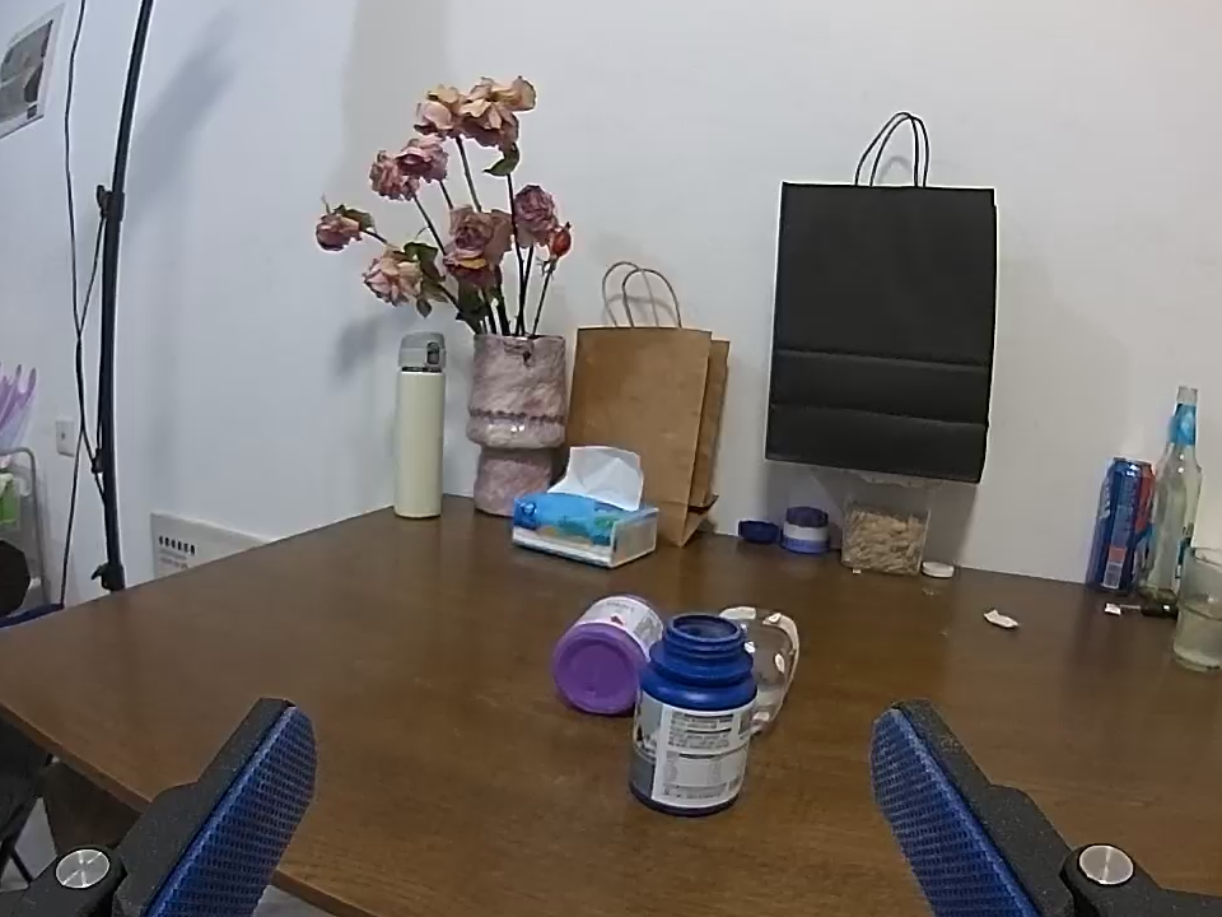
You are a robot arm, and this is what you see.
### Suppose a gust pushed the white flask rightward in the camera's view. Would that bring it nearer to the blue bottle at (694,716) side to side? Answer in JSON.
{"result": "yes"}

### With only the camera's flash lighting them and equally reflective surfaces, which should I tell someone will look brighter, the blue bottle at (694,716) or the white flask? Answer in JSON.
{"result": "the blue bottle"}

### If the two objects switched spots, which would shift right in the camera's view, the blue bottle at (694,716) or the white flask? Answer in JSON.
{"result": "the white flask"}

